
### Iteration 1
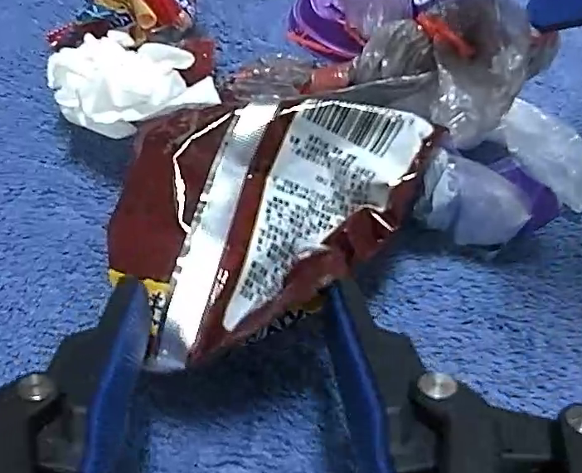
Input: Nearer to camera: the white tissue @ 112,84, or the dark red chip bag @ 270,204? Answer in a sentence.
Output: Of the white tissue @ 112,84 and the dark red chip bag @ 270,204, the shallower in depth is the dark red chip bag.
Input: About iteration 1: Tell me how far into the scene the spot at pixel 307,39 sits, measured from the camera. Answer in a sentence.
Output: Relative to the camera, the spot at pixel 307,39 sits at a depth of 243 mm.

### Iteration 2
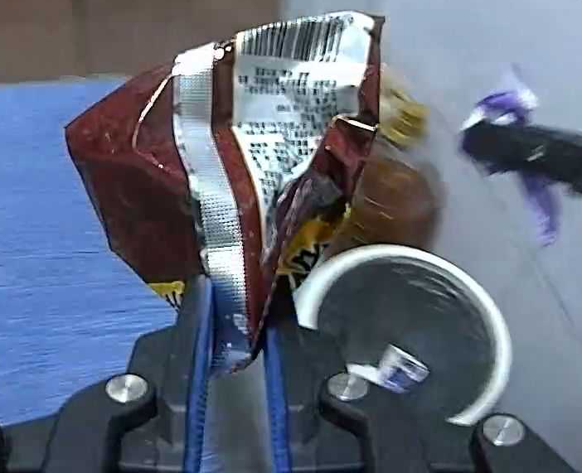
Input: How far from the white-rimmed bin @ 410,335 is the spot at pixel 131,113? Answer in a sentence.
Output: A string stretched from the spot at pixel 131,113 to the white-rimmed bin @ 410,335 would measure 643 mm.
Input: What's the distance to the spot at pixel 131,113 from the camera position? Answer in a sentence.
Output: The camera is separated from the spot at pixel 131,113 by 114 mm.
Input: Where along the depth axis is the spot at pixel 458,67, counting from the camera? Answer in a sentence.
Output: Along the camera's viewing axis, the spot at pixel 458,67 is 707 mm out.
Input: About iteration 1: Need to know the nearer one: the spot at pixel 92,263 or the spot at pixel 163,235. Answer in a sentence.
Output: Comparing how far the spot at pixel 92,263 and the spot at pixel 163,235 are from the camera, the nearer is the spot at pixel 163,235.
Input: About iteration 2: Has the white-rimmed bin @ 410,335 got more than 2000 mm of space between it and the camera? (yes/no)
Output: No.
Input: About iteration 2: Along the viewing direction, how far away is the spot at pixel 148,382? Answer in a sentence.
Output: Relative to the camera, the spot at pixel 148,382 sits at a depth of 82 mm.
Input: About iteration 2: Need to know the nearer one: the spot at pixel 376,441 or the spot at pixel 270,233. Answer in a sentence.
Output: Weighing the spot at pixel 376,441 against the spot at pixel 270,233 for camera distance, the nearer is the spot at pixel 376,441.
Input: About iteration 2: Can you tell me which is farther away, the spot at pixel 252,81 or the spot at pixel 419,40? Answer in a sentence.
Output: Checking the spot at pixel 252,81 against the spot at pixel 419,40, the farther from the camera turns out to be the spot at pixel 419,40.
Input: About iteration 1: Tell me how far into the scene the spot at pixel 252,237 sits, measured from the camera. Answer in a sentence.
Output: The spot at pixel 252,237 has a depth from the camera of 129 mm.
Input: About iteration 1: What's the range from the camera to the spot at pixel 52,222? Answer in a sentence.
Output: The spot at pixel 52,222 has a depth from the camera of 167 mm.
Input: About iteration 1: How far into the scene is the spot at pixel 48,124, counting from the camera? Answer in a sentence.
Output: From where the picture was taken, the spot at pixel 48,124 is about 195 mm away.
